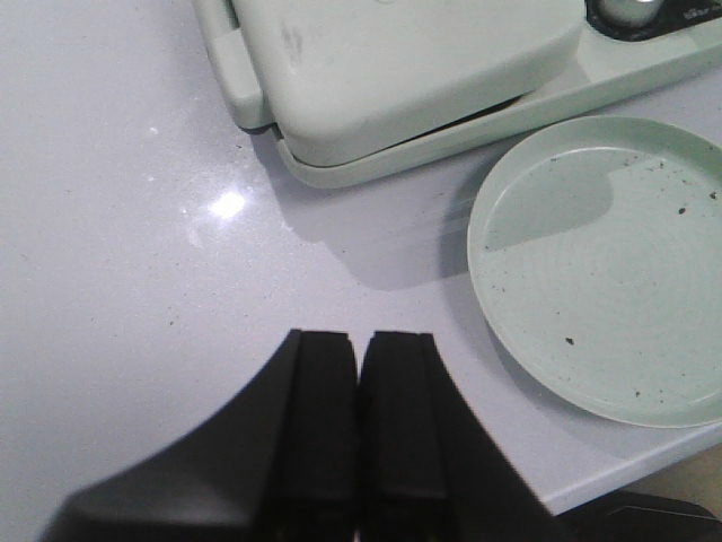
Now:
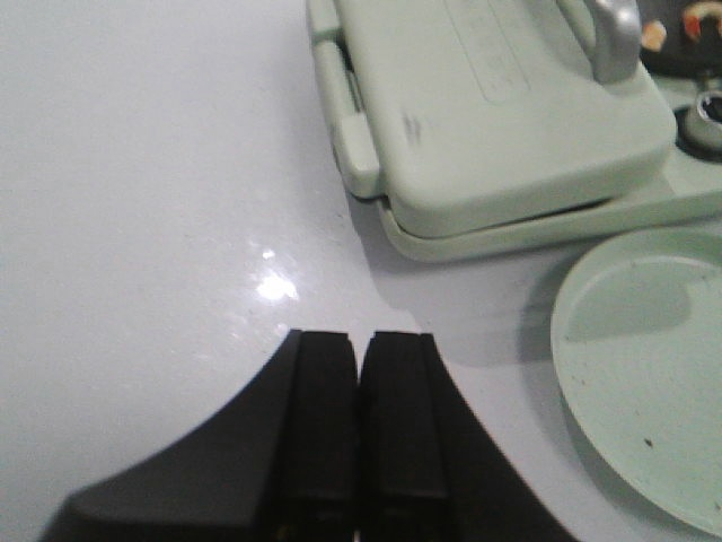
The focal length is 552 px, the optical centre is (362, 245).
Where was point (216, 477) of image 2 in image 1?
on the gripper
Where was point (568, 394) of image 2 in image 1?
[488, 307]
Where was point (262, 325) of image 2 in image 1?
[170, 277]
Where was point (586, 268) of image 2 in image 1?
[502, 171]
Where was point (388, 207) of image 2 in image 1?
[280, 135]
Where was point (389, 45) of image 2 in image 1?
out of view
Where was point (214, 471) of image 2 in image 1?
on the gripper
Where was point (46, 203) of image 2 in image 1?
out of view
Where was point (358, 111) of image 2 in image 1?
[232, 26]
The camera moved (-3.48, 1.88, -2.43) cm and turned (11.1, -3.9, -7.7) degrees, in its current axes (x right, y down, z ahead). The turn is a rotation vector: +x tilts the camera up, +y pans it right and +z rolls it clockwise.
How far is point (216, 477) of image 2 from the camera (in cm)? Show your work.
In image 1: it moves with the camera, so can't triangulate
Depth by eye ≈ 6.8 cm
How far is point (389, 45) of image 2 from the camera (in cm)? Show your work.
In image 1: out of view, so can't triangulate
Depth by eye ≈ 36.2 cm
